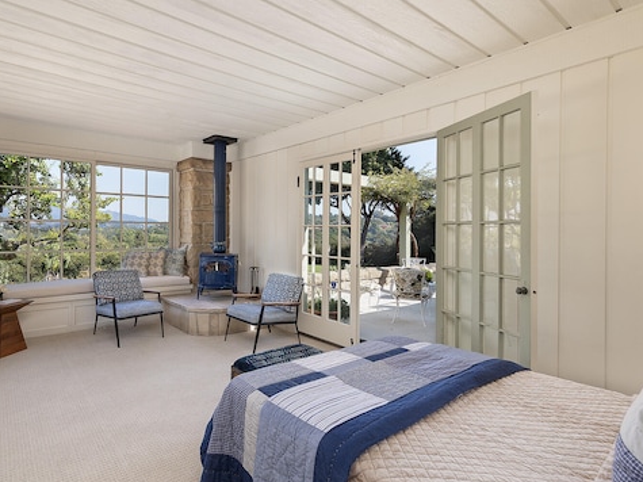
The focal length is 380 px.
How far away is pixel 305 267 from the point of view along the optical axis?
4.85m

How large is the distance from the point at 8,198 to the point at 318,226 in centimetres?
403

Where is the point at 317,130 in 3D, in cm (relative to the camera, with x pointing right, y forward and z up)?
(-7, 465, 134)

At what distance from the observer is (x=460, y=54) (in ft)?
10.2

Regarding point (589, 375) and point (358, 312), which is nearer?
point (589, 375)

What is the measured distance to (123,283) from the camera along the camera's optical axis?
460 centimetres

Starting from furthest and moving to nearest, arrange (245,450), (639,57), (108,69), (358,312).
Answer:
(358,312) > (108,69) > (639,57) > (245,450)

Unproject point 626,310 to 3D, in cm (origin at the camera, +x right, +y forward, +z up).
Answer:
(187, 261, -43)

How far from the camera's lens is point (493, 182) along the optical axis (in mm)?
2908

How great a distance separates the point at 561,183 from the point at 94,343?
188 inches

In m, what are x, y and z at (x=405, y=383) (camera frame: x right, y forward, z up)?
(0.36, 1.73, -0.63)

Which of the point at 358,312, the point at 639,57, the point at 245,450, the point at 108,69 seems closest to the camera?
the point at 245,450

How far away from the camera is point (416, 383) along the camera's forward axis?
5.70 ft

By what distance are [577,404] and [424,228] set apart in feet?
29.9

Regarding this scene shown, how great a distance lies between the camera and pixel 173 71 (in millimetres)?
3143

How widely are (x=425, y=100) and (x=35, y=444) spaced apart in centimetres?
395

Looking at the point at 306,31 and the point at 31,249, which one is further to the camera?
the point at 31,249

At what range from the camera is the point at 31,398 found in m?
2.72

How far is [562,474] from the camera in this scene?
1.20 meters

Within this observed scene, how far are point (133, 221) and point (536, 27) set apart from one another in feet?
17.3

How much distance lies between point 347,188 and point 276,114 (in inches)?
48.3

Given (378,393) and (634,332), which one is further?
(634,332)

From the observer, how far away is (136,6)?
2.20 m
